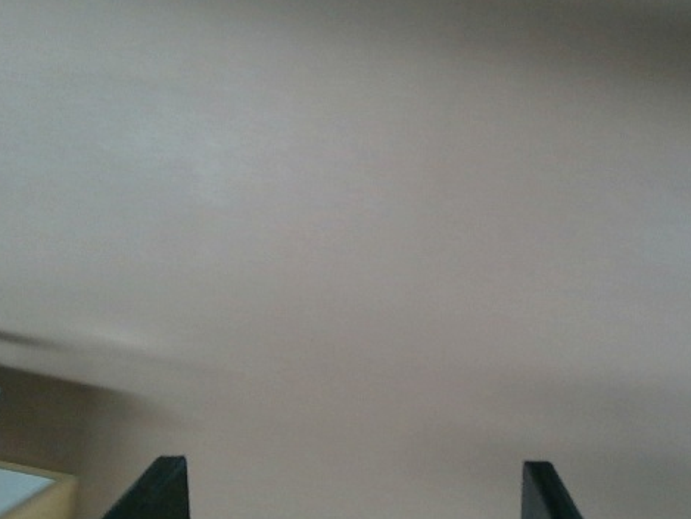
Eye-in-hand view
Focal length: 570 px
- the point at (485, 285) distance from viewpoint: 19.3 in
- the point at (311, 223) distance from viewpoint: 20.0 in
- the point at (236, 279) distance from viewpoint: 20.4 in
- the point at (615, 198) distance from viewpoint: 18.7 in
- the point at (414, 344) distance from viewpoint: 19.6 in
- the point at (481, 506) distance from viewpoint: 19.5 in
